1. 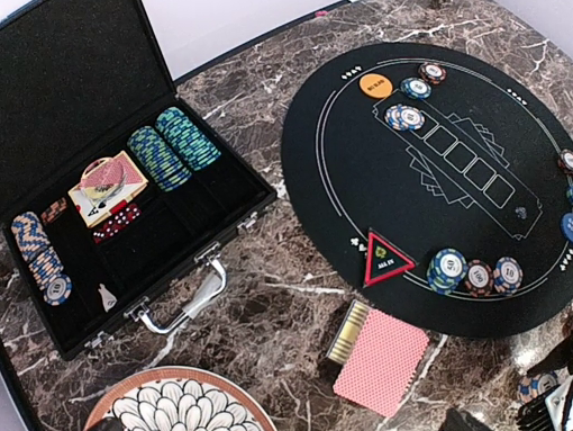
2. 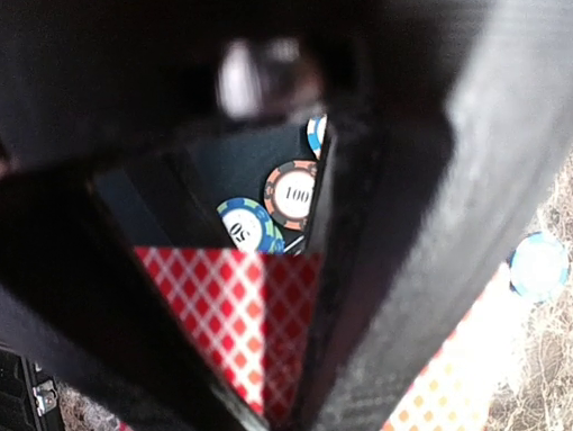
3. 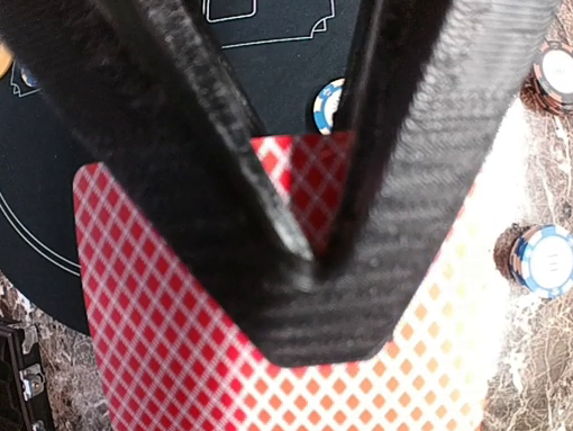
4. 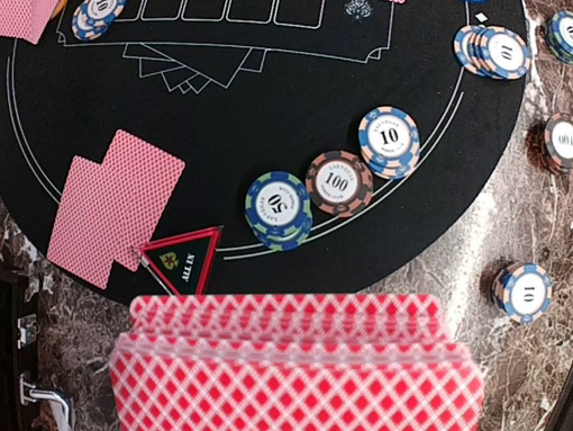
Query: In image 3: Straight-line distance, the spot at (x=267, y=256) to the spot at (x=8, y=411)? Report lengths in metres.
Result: ~0.377 m
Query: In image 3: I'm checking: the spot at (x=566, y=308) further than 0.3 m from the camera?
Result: no
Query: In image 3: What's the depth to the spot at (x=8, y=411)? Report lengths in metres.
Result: ~0.257 m
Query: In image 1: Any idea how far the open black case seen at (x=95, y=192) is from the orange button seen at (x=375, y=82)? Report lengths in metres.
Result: ~0.416 m
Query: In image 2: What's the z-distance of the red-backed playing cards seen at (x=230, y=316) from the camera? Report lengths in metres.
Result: ~0.052 m
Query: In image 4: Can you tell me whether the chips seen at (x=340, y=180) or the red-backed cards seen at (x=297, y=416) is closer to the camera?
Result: the red-backed cards
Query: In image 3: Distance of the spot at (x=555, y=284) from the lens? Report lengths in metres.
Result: ~0.175 m
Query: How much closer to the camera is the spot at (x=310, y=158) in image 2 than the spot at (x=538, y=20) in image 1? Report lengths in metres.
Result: 0.473 m
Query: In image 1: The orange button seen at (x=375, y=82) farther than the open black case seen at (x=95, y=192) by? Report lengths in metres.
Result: ~0.120 m
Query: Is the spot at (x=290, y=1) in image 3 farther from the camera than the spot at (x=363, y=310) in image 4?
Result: yes
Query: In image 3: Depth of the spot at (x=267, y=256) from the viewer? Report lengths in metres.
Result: ~0.040 m
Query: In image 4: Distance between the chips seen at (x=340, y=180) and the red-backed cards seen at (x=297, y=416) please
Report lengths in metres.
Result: ~0.197 m
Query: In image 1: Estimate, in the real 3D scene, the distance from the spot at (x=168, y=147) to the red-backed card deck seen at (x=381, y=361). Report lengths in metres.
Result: ~0.346 m
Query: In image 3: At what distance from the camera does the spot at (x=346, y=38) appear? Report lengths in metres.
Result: ~0.215 m
